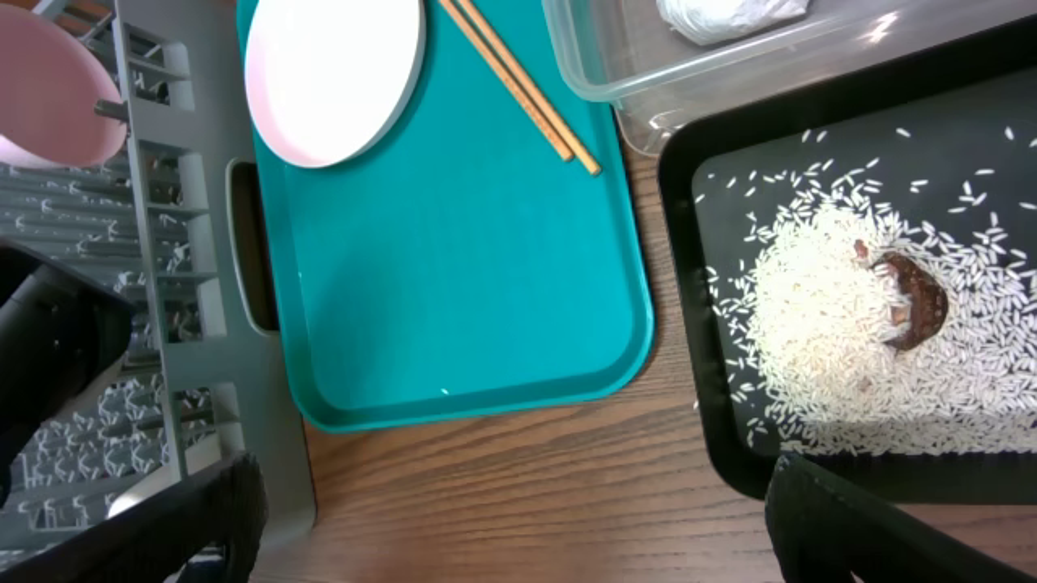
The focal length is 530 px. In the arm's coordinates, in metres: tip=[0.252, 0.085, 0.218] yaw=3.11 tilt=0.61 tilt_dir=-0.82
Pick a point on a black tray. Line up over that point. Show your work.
Black tray: pixel (974, 478)
Going straight down, the gripper lands at: (689, 352)
Error right in the picture ≈ 0.123 m
Error up in the picture ≈ -0.049 m
Picture right, in the arm's axes = (cos(yaw), sin(yaw)) = (cos(3.11), sin(3.11)) = (-1.000, 0.032)
Picture up, in the arm's axes = (-sin(yaw), cos(yaw)) = (-0.032, -1.000)
Move = error right × picture right + error up × picture up = 0.123 × (-1.000, 0.032) + (-0.049) × (-0.032, -1.000) = (-0.121, 0.053) m
New position = tip + move = (0.252, 0.085) + (-0.121, 0.053) = (0.131, 0.138) m
Length of the move = √((-0.121)² + 0.053²) = 0.132 m
Lined up to begin with (within 0.02 m)? 0.132 ≥ 0.02, so no
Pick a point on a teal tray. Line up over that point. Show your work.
Teal tray: pixel (462, 284)
Going straight down, the gripper lands at: (689, 352)
Error right in the picture ≈ -0.156 m
Error up in the picture ≈ 0.035 m
Picture right, in the arm's axes = (cos(yaw), sin(yaw)) = (cos(3.11), sin(3.11)) = (-1.000, 0.032)
Picture up, in the arm's axes = (-sin(yaw), cos(yaw)) = (-0.032, -1.000)
Move = error right × picture right + error up × picture up = -0.156 × (-1.000, 0.032) + 0.035 × (-0.032, -1.000) = (0.155, -0.040) m
New position = tip + move = (0.252, 0.085) + (0.155, -0.040) = (0.407, 0.045) m
Length of the move = √(0.155² + (-0.040)²) = 0.160 m
Lined up to begin with (within 0.02 m)? 0.160 ≥ 0.02, so no
